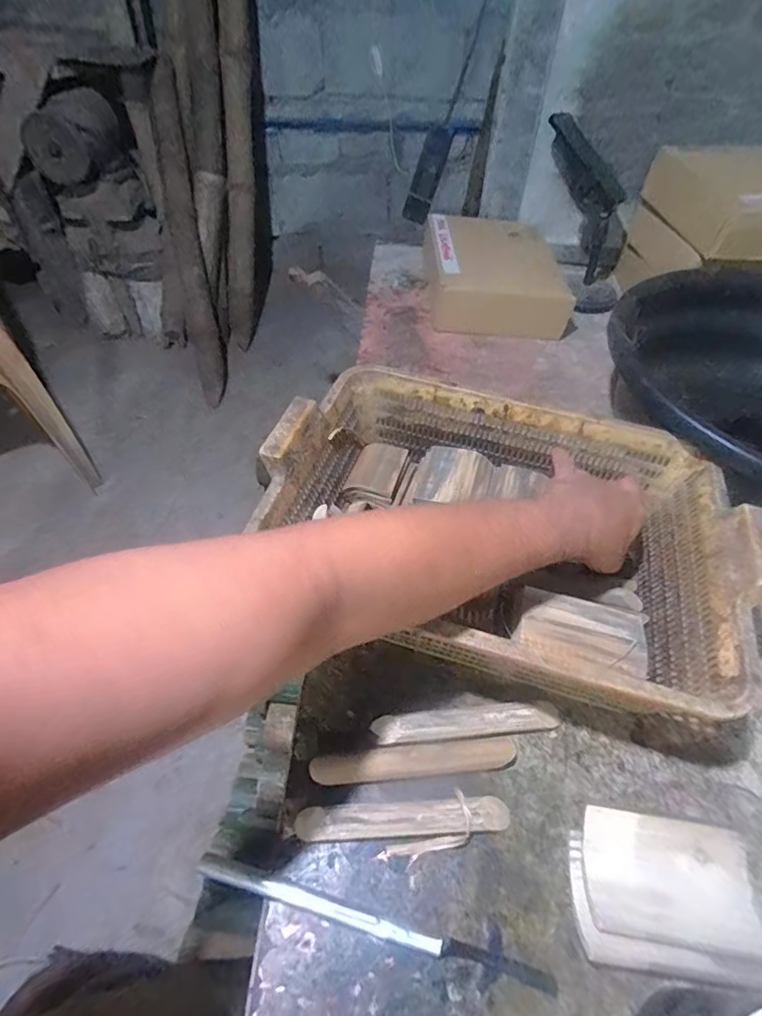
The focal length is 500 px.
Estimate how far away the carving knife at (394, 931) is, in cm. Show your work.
Edge pixels: (200, 865), (557, 987)
Physical span parallel to the image plane ~ 25.0 cm
Span in pixels = sqrt((557 - 200)**2 + (987 - 865)**2) = 377 px
Depth = focal length * physical span / span in pixels = 500 * 25.0 / 377 = 33.2 cm
